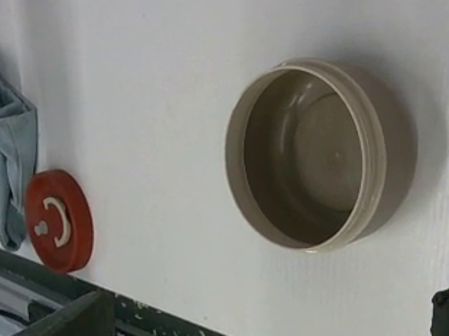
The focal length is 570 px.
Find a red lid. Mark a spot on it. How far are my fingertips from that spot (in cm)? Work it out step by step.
Where the fingertips would meet: pixel (270, 299), depth ≈ 14.9 cm
Red lid: pixel (61, 230), depth ≈ 60.9 cm
Ahead = object depth - fingertip depth = 60.9 - 14.9 = 46.0 cm
Right of the fingertips ≈ -23.2 cm
Down from the fingertips ≈ -2.3 cm
Distance = √(ahead² + right² + down²) = √(46.0² + (-23.2)² + (-2.3)²) = 51.6 cm
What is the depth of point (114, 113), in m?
0.53
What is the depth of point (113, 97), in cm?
52.6
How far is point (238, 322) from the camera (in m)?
0.47
